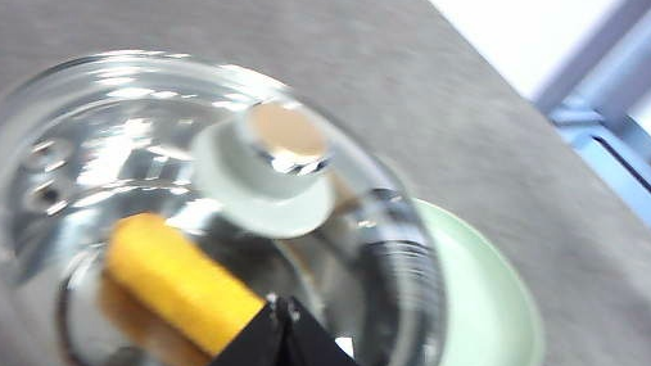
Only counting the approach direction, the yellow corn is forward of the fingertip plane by 14.2 cm.
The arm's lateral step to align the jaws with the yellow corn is 5.0 cm to the left.
